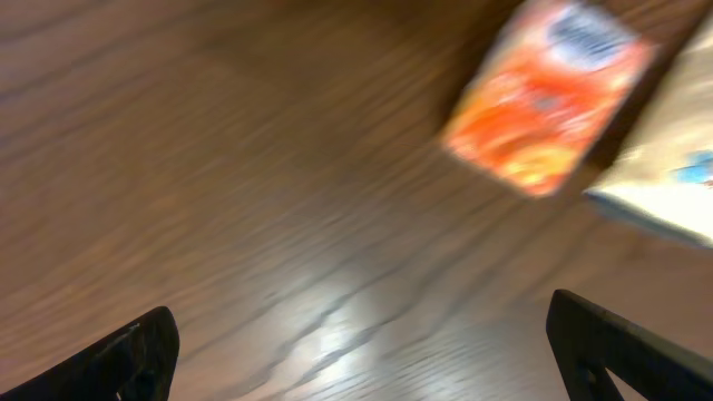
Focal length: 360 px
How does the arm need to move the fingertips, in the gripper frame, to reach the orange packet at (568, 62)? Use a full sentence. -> Along the gripper's own axes, the orange packet at (568, 62) is offset from the fingertips by 0.090m right, 0.061m up and 0.089m forward.
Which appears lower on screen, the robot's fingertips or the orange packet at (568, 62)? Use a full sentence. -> The robot's fingertips are lower in the frame.
